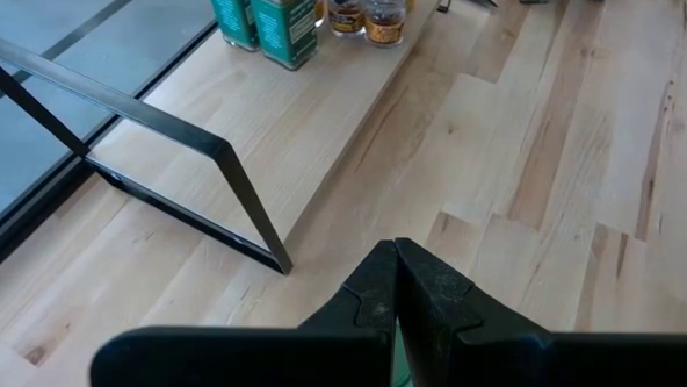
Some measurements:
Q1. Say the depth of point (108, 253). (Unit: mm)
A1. About 330 mm from the camera.

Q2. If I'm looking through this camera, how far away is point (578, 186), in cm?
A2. Close to 35.2 cm.

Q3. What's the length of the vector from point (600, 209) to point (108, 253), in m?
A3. The distance is about 0.443 m.

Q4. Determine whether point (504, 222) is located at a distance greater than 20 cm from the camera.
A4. Yes

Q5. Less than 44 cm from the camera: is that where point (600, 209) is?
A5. Yes

